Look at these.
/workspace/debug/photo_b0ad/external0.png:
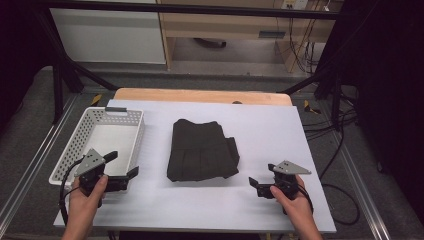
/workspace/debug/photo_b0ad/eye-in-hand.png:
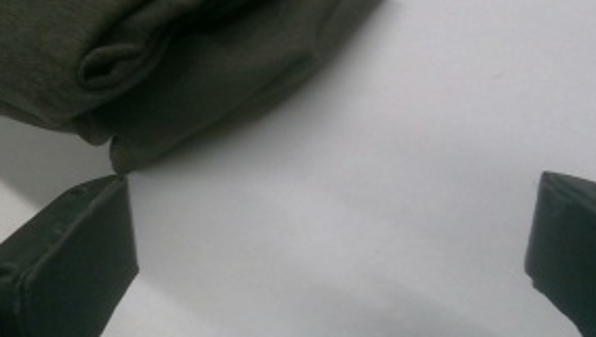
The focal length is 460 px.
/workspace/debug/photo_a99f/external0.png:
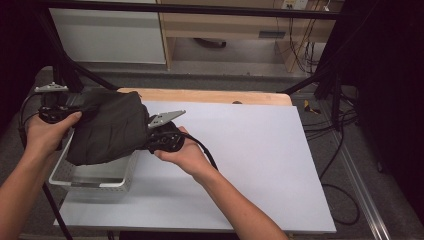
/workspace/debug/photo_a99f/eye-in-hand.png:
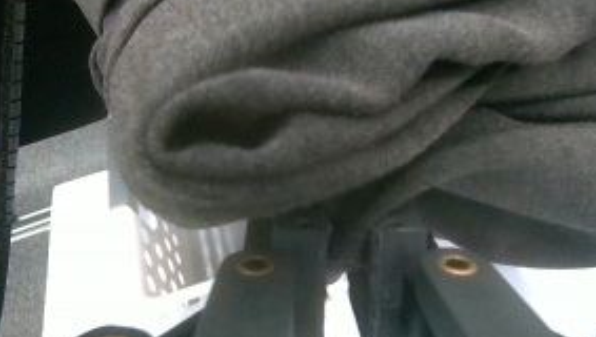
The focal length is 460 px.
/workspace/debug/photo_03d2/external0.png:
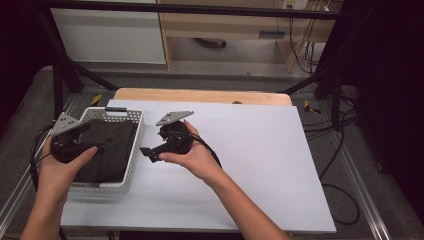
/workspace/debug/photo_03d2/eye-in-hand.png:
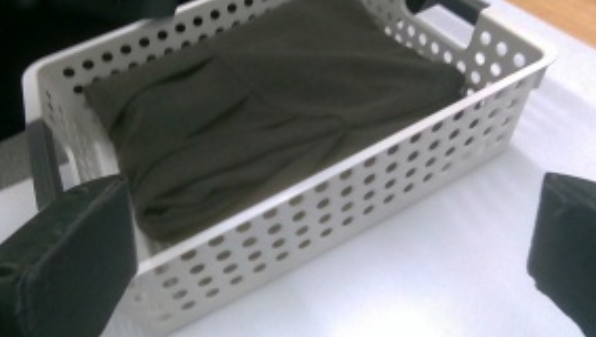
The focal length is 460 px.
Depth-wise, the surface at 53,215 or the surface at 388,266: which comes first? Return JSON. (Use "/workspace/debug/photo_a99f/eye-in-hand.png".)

{"estimate": "surface at 388,266"}

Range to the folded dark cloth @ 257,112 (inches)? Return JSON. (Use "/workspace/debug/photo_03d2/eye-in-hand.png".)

{"estimate_in": 12.0}

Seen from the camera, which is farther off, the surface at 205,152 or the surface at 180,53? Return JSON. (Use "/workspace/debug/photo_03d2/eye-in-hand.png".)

{"estimate": "surface at 180,53"}

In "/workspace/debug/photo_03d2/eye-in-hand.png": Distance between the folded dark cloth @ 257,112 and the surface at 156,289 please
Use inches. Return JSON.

{"estimate_in": 5.2}

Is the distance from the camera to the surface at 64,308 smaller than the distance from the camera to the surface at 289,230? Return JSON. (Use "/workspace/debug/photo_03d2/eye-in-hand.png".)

{"estimate": true}

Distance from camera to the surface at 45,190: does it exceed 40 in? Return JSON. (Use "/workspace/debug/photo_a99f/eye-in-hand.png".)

{"estimate": true}

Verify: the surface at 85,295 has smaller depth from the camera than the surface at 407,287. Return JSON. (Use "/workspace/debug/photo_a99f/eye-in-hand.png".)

{"estimate": false}

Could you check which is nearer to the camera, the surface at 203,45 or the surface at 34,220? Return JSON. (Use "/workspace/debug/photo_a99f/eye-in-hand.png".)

{"estimate": "surface at 203,45"}

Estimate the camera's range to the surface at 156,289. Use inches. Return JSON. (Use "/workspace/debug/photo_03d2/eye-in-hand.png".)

{"estimate_in": 8.9}

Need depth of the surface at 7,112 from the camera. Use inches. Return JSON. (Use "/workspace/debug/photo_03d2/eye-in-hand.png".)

{"estimate_in": 46.3}

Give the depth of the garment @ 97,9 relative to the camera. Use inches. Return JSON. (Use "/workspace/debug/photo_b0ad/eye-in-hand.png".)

{"estimate_in": 5.2}

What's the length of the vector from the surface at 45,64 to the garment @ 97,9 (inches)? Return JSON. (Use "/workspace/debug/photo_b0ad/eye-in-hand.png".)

{"estimate_in": 0.9}

